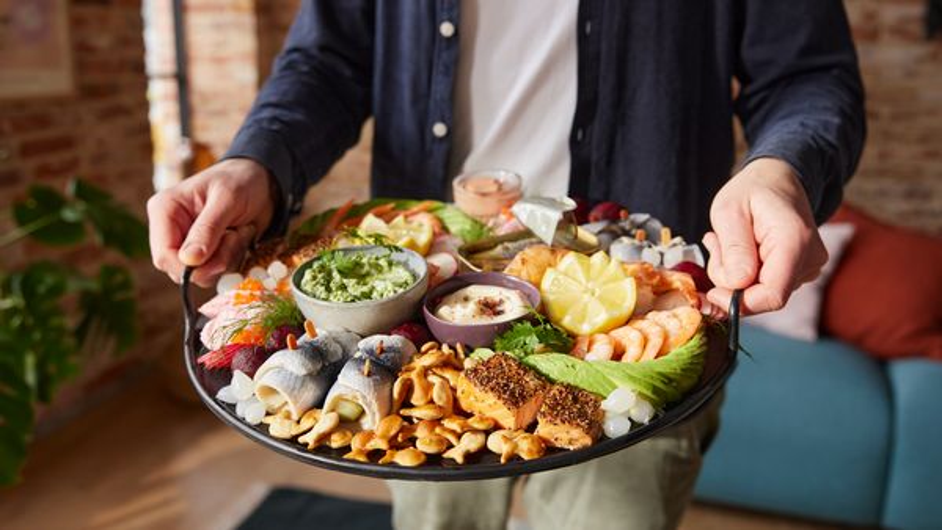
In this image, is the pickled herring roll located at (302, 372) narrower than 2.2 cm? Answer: no
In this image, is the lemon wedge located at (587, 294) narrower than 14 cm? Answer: yes
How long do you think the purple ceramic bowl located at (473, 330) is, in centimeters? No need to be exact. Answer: 8 cm
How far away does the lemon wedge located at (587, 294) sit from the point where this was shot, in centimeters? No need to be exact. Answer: 98 cm
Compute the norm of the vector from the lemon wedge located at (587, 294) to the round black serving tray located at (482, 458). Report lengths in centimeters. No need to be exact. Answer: 19 cm
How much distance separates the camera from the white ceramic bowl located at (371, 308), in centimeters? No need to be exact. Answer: 96 cm
